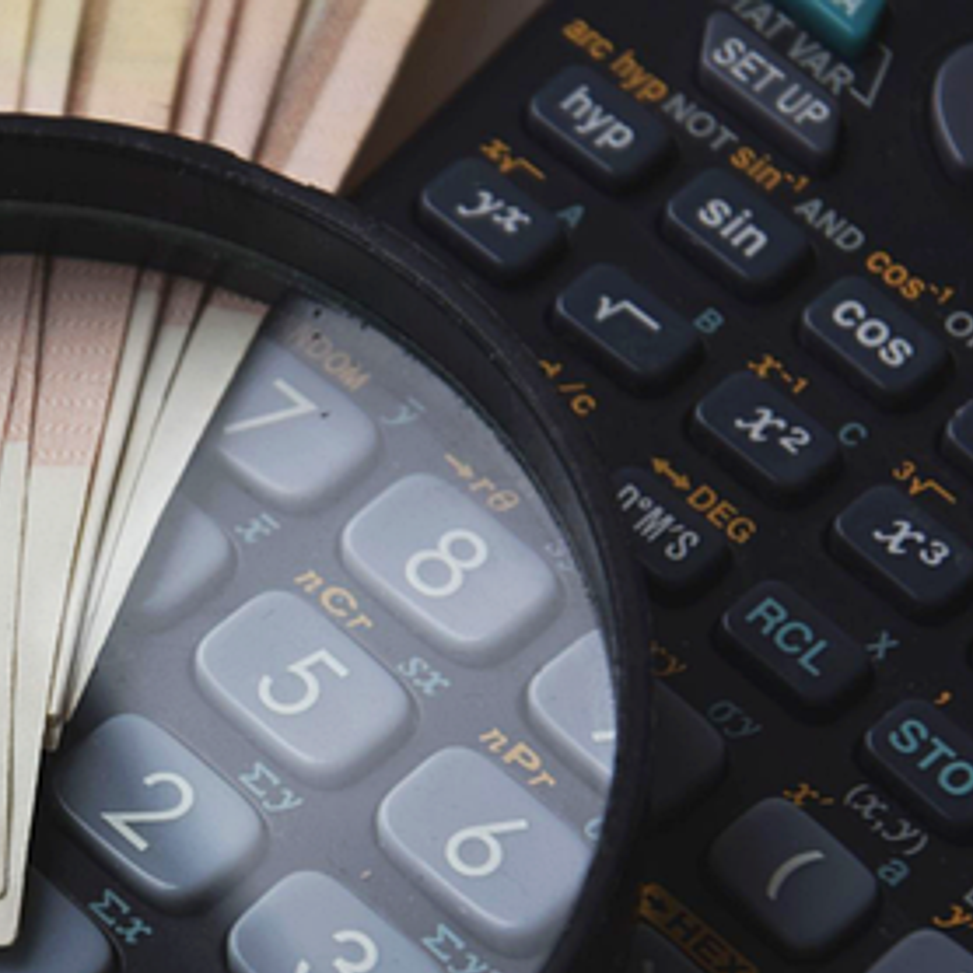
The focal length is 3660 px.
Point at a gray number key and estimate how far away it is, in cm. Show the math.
Pixel: (302, 687)
Edges: (215, 628), (386, 750)
Size in pixels = sqrt((386 - 215)**2 + (750 - 628)**2) = 210 px
True size ~ 1.1 cm
Depth = focal length * true size / size in pixels = 3660 * 1.1 / 210 = 19.2 cm
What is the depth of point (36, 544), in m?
0.203
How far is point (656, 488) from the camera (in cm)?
20.9
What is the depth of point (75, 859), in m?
0.197
